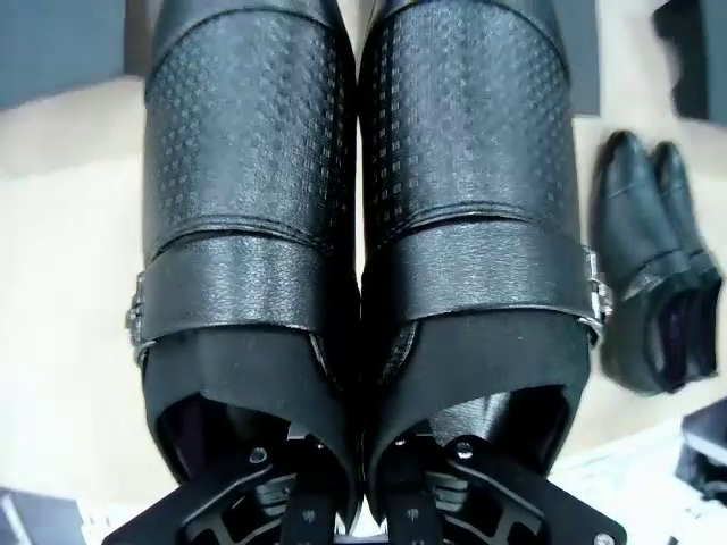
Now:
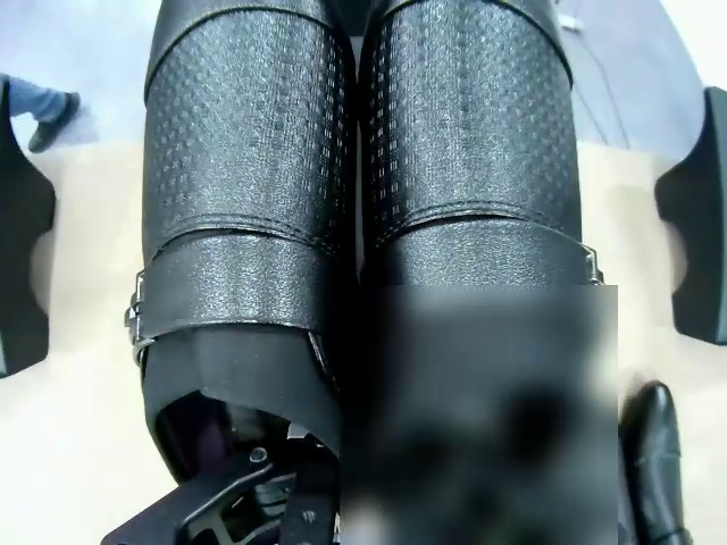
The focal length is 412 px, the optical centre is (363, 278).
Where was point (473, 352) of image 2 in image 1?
moved
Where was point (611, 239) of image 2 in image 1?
[620, 42]
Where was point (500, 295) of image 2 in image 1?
moved
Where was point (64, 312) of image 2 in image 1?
hidden
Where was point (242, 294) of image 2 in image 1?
moved
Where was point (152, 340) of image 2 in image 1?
on the gripper
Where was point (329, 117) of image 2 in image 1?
moved
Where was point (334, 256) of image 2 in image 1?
on the gripper
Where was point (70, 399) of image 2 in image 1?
hidden
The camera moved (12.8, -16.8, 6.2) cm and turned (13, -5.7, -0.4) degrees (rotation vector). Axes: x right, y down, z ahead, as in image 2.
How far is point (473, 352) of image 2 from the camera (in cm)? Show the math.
Match in image 1: it moved, so can't triangulate
Estimated depth ≈ 8.8 cm
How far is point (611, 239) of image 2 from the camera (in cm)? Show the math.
Match in image 1: (620, 42)
Lens distortion: too large to triangulate
Estimated depth ≈ 35.0 cm
